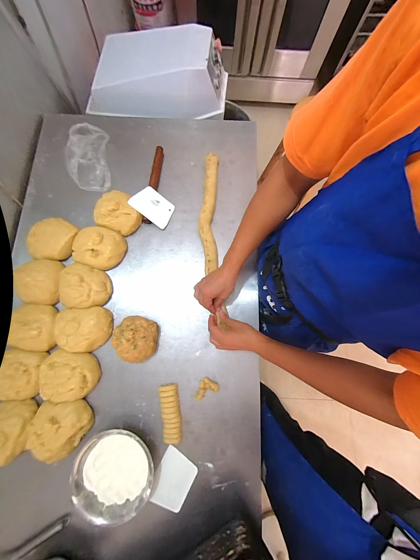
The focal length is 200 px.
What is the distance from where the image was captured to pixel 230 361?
0.580m

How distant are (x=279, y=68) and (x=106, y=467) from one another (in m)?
2.220

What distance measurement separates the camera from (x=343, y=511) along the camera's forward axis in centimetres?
39.0

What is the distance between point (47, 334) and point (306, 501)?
2.439 feet

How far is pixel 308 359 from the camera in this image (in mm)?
412

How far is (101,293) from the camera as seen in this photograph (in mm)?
580

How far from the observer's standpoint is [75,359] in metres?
0.533

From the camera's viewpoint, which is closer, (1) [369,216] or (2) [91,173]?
(1) [369,216]

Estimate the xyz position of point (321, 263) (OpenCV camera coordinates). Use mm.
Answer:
(174, -25, 310)

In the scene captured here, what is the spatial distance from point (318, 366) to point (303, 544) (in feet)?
1.081

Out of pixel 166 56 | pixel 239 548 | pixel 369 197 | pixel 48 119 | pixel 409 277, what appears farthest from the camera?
pixel 166 56

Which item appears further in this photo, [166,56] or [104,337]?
[166,56]

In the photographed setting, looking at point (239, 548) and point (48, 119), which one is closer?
point (239, 548)

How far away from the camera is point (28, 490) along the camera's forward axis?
1.691 ft

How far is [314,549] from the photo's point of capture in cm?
35.7

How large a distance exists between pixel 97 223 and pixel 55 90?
23.67 inches

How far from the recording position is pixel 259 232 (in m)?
0.452

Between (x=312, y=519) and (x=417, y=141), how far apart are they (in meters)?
0.638

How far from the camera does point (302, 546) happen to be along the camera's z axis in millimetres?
374

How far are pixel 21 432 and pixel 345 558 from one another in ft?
2.357

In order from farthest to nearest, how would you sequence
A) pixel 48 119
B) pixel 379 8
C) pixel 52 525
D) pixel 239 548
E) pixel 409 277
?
pixel 379 8, pixel 48 119, pixel 52 525, pixel 239 548, pixel 409 277

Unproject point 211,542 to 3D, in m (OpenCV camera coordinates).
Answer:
(0.003, 0.606, 0.461)

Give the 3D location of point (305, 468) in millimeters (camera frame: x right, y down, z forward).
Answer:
(233, 459, 487)
